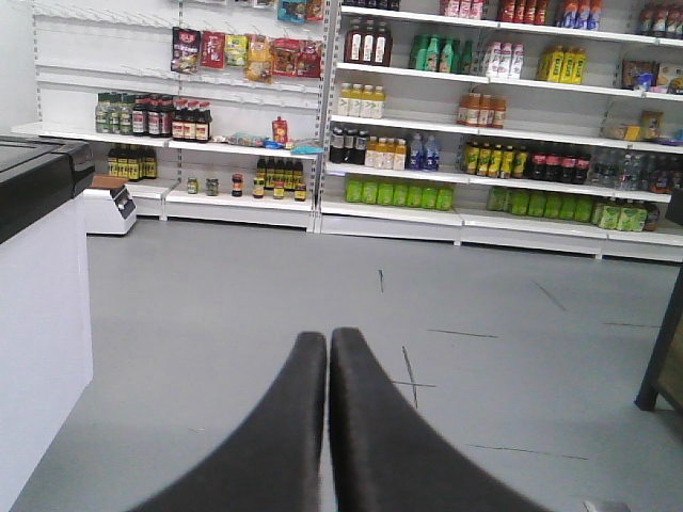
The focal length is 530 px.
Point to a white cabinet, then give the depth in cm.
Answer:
[43, 321], 86.6 cm

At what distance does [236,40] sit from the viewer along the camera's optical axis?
320.1 cm

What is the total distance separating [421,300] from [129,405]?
4.456ft

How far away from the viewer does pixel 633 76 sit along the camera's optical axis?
316.2 centimetres

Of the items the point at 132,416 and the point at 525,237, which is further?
the point at 525,237

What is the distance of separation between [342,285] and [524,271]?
1117 mm

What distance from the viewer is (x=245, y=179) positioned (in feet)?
11.34

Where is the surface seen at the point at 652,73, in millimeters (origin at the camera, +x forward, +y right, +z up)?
(3221, 1956, 966)

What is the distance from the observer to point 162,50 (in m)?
3.24

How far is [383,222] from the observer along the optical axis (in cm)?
320.1

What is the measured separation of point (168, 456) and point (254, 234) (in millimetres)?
1802

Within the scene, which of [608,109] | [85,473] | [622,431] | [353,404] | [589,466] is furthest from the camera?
[608,109]

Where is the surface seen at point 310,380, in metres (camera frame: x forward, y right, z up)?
(0.092, -0.003, -0.026)

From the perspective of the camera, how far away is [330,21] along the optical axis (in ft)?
10.48

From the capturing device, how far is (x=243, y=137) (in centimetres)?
323.2

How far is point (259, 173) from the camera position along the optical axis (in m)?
3.36

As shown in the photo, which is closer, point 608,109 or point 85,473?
point 85,473

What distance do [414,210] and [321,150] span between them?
70.3cm
